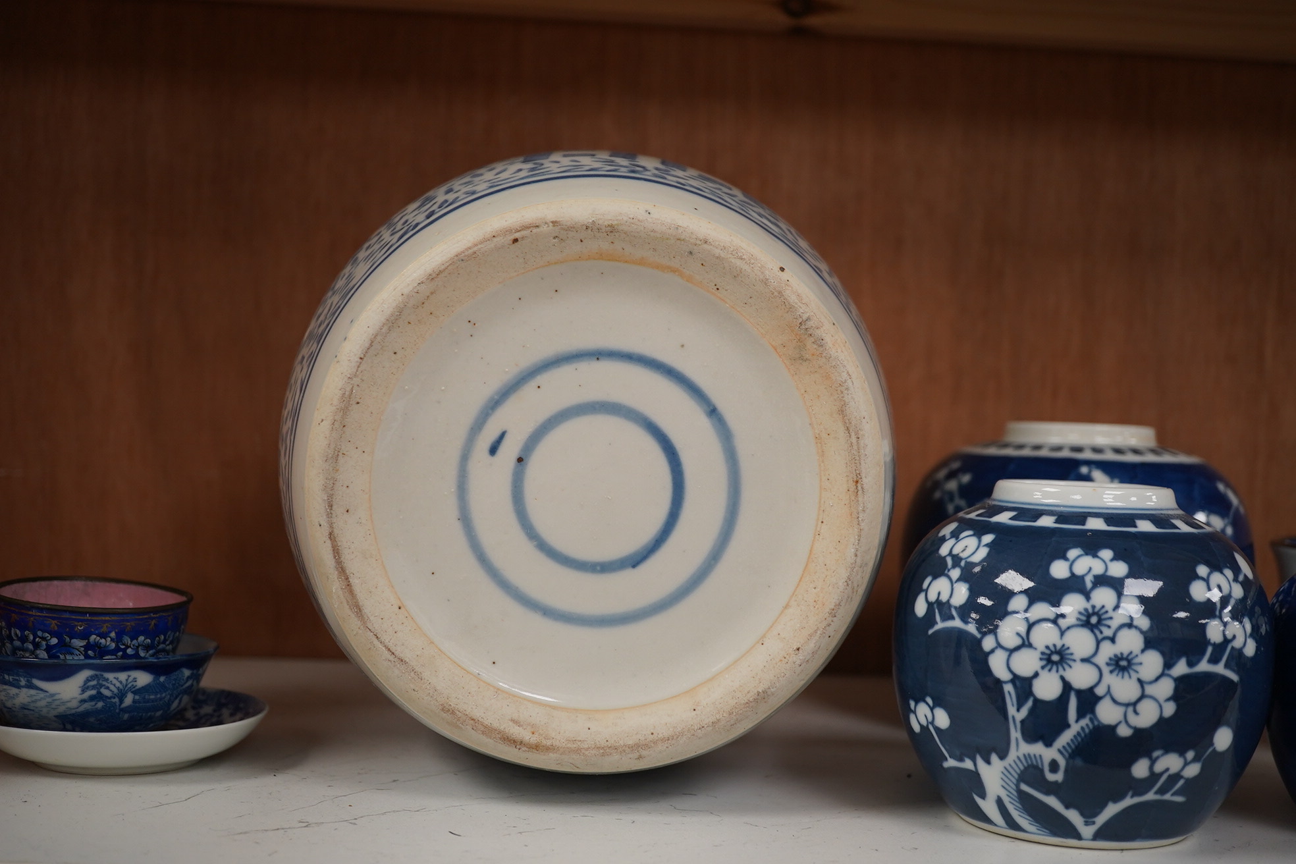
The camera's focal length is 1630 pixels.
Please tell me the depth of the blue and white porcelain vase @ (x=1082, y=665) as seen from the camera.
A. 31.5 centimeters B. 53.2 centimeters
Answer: B
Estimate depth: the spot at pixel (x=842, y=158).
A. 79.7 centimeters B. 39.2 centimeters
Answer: A
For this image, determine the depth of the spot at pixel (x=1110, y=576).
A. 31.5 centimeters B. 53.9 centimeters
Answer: B
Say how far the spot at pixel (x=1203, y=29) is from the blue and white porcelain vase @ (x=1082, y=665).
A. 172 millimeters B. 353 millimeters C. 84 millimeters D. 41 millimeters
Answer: B
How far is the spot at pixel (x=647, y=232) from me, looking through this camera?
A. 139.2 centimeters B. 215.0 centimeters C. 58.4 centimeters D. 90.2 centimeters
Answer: C
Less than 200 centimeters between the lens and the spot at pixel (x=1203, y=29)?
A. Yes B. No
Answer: A
